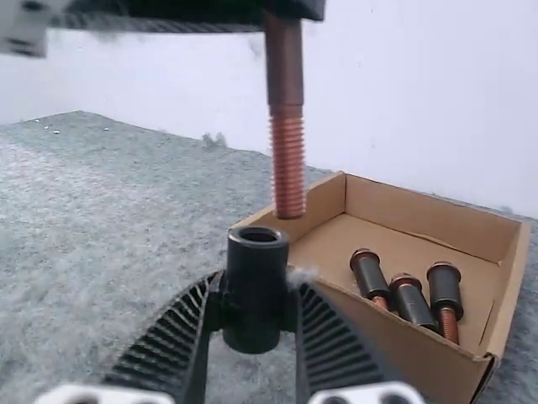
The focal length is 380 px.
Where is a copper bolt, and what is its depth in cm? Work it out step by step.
Position in the image: (282, 31)
Endpoints: (282, 18), (291, 218)
Span in the image = √((291 - 282)² + (218 - 18)²) = 200 px
Real span ≈ 4.9 cm
Depth = focal length · real span / span in the image = 380 · 4.9 / 200 = 9.3 cm
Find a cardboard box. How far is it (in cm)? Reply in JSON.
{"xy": [414, 229], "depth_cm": 31.7}
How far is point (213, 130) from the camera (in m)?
0.53
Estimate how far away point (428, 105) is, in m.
0.39
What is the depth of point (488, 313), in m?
0.24
